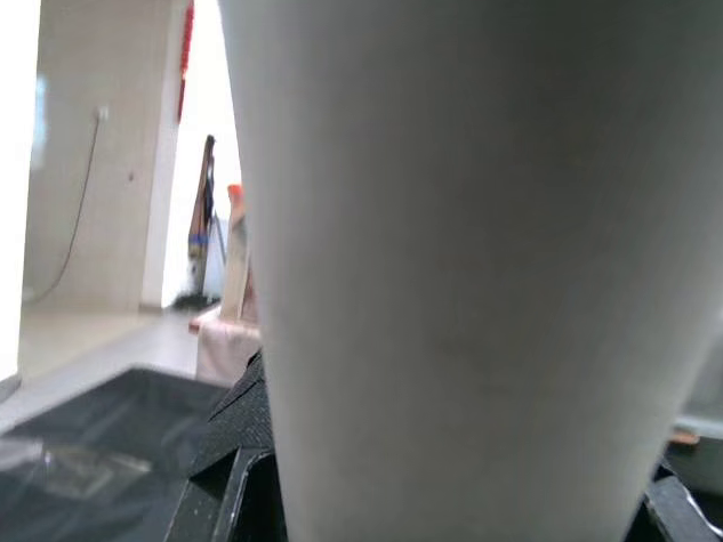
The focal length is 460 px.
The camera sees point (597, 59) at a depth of 3.9 cm.
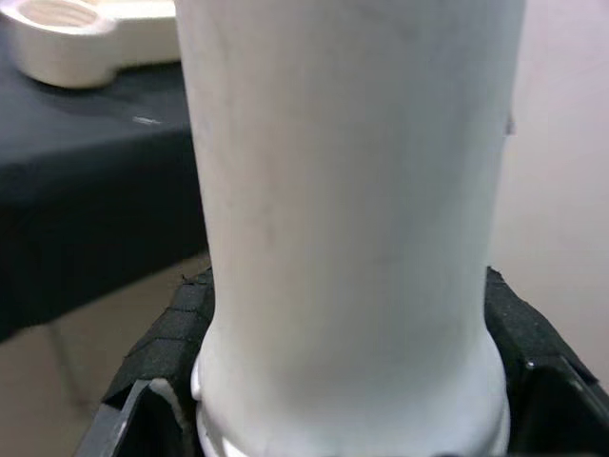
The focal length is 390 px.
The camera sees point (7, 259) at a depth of 20.2 cm.
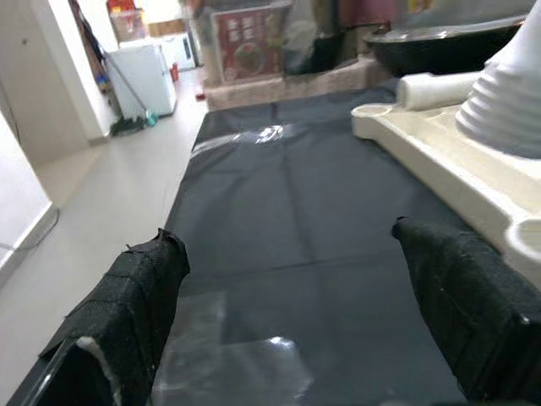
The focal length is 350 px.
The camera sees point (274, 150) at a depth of 52.4 cm.
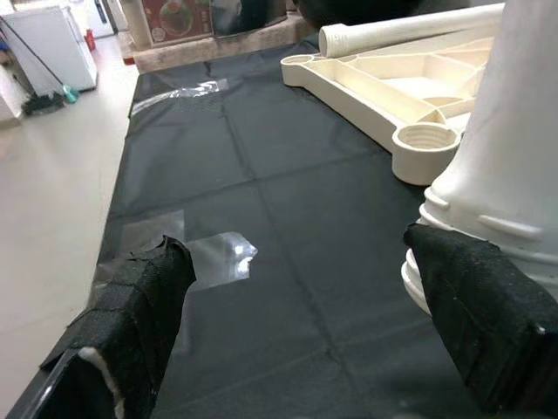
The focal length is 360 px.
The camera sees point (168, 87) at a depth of 68.3 cm.
